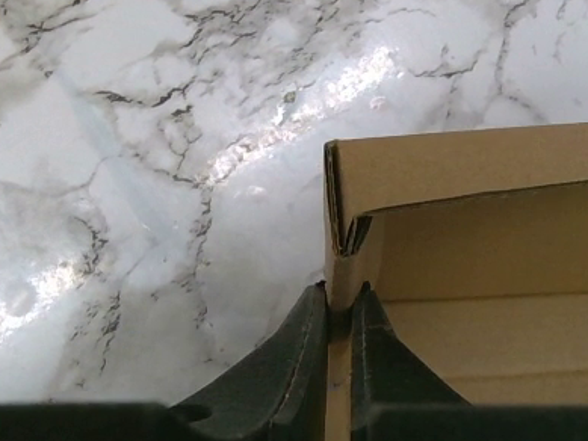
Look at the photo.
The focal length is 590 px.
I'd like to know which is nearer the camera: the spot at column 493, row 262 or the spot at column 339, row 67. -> the spot at column 493, row 262
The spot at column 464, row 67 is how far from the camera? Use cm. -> 22.8 centimetres
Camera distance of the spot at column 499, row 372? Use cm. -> 17.7 centimetres
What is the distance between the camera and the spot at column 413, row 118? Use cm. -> 22.1 centimetres
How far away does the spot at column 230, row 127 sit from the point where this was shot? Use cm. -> 20.5 centimetres
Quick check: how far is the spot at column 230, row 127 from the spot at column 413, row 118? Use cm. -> 6.8 centimetres
